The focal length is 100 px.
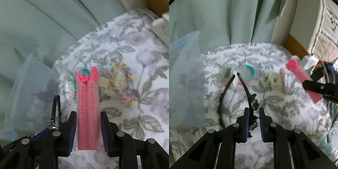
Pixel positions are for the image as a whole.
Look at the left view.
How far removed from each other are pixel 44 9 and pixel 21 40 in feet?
0.619

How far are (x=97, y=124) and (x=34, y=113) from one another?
258mm

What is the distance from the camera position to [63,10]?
0.950 feet

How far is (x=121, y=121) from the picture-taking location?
18.9cm

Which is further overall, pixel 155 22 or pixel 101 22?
pixel 101 22

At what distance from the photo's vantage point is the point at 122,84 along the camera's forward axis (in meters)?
0.211

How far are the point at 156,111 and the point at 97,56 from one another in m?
0.236

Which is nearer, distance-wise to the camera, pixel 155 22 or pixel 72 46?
pixel 155 22

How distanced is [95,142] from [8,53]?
571 millimetres

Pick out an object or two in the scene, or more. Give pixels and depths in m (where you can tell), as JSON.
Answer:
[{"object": "long pink hair roller", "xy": [88, 99], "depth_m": 0.118}, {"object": "rainbow braided hair tie", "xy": [121, 82]}]

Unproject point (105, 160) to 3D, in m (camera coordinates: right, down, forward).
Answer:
(0.042, 0.158, 0.173)

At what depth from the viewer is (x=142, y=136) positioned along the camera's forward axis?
0.148 m

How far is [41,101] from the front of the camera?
1.093 feet

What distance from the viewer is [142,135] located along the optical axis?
0.149 meters

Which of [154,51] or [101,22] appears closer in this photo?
[154,51]

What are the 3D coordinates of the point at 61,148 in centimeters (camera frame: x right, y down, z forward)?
(-1.7, 4.8, 6.5)

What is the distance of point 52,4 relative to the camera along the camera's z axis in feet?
0.850

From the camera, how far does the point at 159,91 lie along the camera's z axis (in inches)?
6.24
